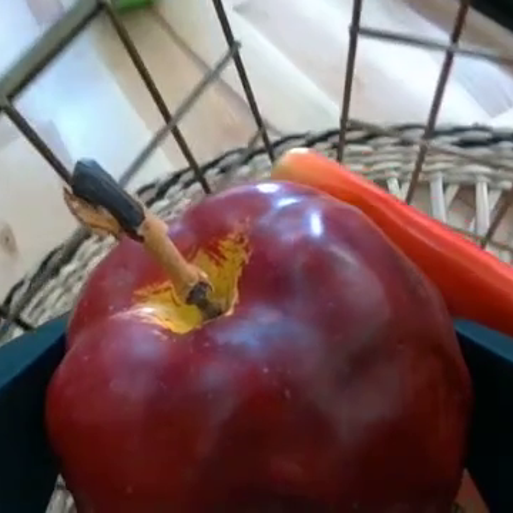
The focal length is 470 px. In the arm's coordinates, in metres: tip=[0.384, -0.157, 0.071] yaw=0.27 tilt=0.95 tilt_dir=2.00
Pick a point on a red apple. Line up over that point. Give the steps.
Red apple: at (254, 372)
Where the gripper would land: (268, 335)
Offset right in the picture: about 0.002 m
Offset up in the picture: about -0.022 m
Picture right, in the arm's axes = (cos(yaw), sin(yaw)) = (cos(0.27), sin(0.27)) = (0.964, 0.267)
Picture up, in the arm's axes = (-sin(yaw), cos(yaw)) = (-0.267, 0.964)
Move = offset right * picture right + offset up * picture up = 0.002 * (0.964, 0.267) + (-0.022) * (-0.267, 0.964) = (0.008, -0.021) m
Goal = tip + move = (0.384, -0.157) + (0.008, -0.021) = (0.392, -0.178) m
Distance to move = sqrt(0.008^2 + (-0.021)^2) = 0.022 m
Lined up before the move (within 0.02 m)? 0.022 >= 0.02, so no
